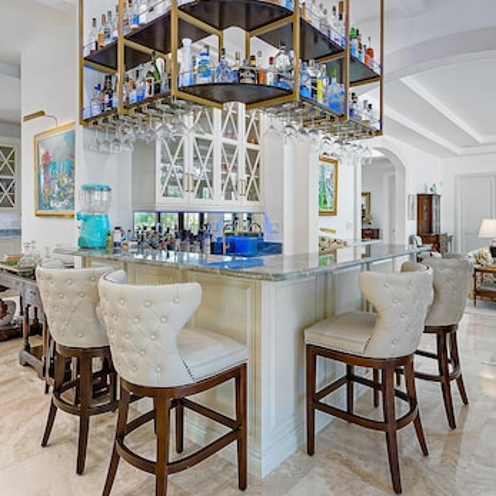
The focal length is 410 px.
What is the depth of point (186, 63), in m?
2.312
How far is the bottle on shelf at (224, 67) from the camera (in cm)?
217.8
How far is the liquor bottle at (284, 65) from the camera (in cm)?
236.1
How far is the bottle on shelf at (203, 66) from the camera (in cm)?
218.9
